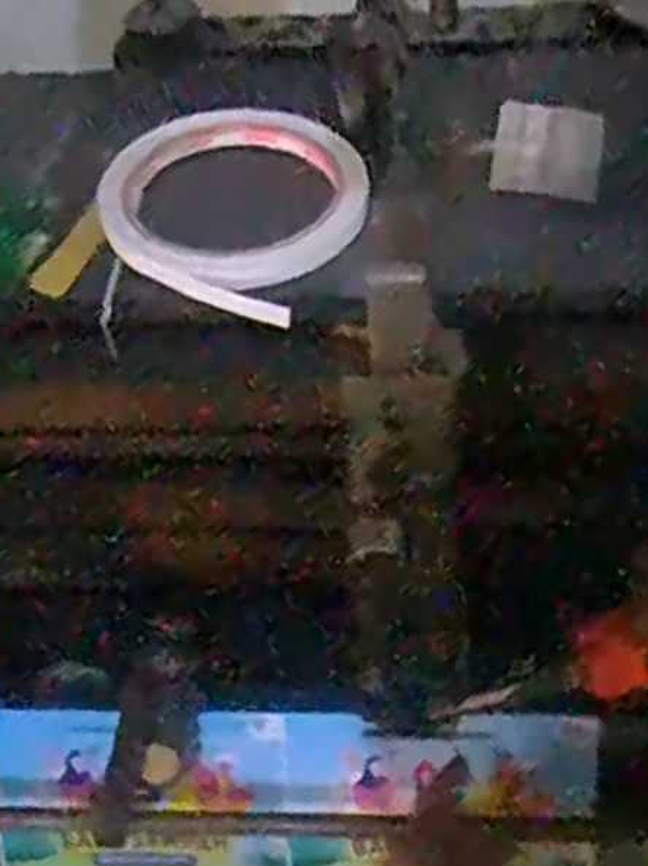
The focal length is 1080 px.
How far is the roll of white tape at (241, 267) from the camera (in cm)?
40.2
